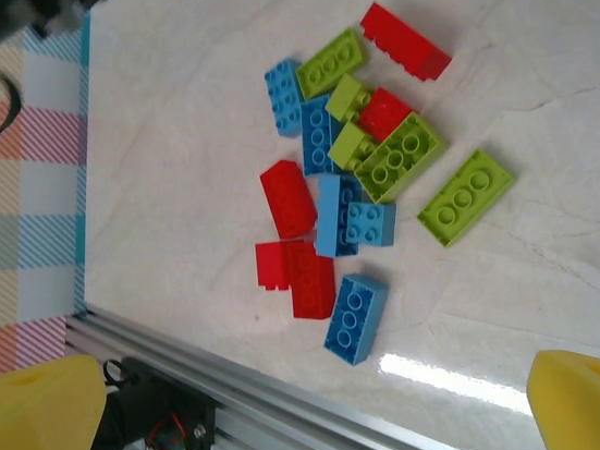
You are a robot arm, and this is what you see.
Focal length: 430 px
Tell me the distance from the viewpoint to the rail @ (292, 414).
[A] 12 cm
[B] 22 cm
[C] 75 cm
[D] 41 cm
[D] 41 cm
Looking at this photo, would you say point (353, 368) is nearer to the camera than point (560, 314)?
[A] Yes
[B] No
[B] No
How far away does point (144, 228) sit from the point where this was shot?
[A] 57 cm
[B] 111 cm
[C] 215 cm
[A] 57 cm
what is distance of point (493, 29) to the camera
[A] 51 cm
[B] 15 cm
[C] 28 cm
[C] 28 cm
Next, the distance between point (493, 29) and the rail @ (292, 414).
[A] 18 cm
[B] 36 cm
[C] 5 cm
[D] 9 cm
[B] 36 cm
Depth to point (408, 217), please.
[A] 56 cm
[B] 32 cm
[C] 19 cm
[B] 32 cm
